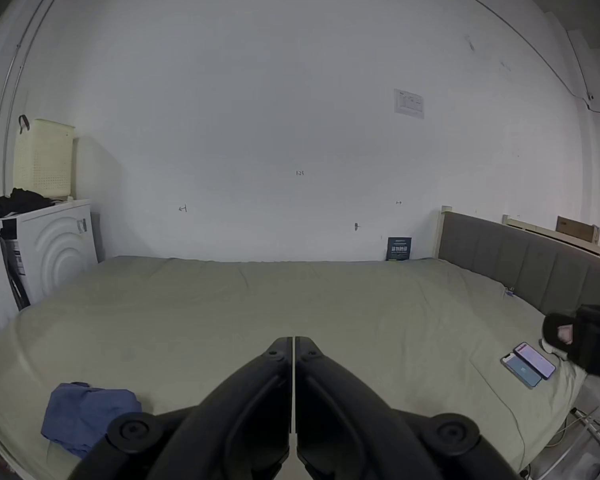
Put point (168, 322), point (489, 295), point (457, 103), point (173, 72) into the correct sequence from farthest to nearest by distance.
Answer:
1. point (457, 103)
2. point (173, 72)
3. point (489, 295)
4. point (168, 322)

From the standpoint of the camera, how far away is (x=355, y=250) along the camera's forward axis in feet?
4.313

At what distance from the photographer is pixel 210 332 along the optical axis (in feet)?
1.808

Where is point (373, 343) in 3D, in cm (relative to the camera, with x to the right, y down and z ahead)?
(19.9, 27.8, 54.5)

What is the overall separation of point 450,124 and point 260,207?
54.23 inches

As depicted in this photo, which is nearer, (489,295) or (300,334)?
(300,334)

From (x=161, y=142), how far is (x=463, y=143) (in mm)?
1945

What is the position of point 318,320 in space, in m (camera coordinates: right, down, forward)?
(0.055, 0.242, 0.650)

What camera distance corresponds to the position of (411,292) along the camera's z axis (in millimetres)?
829

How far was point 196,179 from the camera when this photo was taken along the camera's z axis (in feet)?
3.669

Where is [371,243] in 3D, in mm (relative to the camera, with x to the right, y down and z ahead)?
(432, 20, 1317)

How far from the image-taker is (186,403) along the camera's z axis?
0.324m

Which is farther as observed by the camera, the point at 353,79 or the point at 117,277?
the point at 353,79

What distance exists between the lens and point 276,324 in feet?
2.040

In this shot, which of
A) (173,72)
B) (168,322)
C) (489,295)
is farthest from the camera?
(173,72)

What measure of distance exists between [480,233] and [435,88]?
99.8cm

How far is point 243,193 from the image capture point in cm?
116.7

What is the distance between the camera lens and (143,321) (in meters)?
0.538

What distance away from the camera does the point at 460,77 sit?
1.092 metres

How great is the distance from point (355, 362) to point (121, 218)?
1.442m

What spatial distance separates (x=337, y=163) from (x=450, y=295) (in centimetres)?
87.0

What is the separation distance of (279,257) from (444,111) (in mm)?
1461
